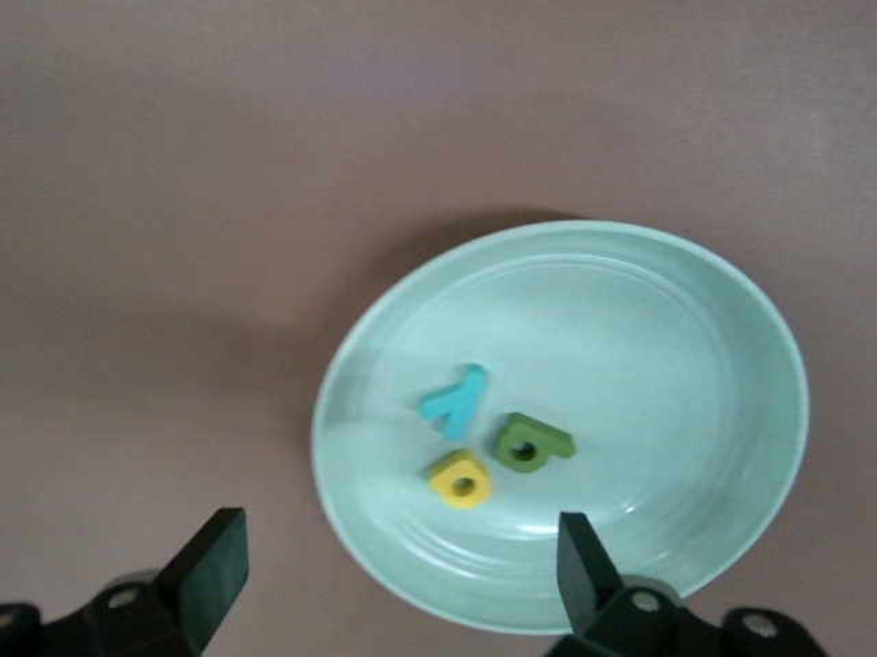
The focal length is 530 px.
Check whether the green plate @ [620, 334] sits less than 20 cm away from the jaw tips.
(A) Yes
(B) No
Answer: A
